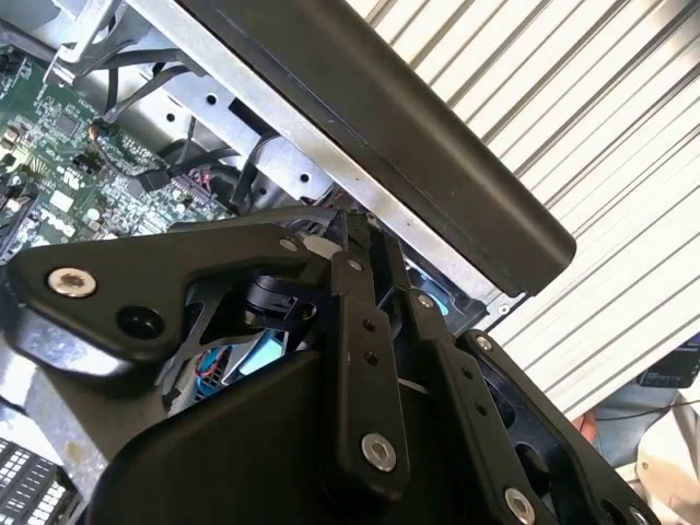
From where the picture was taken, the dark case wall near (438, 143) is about 6 inches away.
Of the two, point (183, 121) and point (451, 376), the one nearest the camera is point (451, 376).
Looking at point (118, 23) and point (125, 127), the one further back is point (125, 127).
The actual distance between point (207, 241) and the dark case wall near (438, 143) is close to 4 inches.
